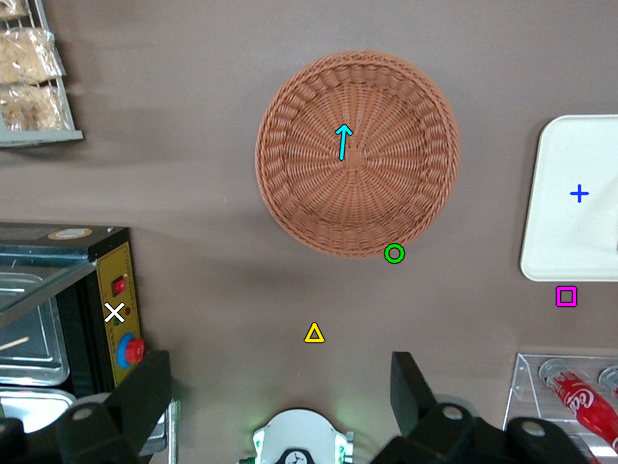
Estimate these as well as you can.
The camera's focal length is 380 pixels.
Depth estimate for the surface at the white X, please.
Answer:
594 millimetres
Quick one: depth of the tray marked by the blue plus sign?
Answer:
587 millimetres
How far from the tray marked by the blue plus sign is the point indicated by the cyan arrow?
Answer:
388 millimetres
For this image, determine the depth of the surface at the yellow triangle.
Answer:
684 millimetres
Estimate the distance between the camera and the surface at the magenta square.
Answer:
640 millimetres
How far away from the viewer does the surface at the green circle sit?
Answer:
633 millimetres
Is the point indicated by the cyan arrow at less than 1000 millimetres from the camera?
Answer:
yes
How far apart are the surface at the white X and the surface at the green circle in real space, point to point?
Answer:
465 millimetres
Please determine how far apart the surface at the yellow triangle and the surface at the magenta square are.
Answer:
441 millimetres
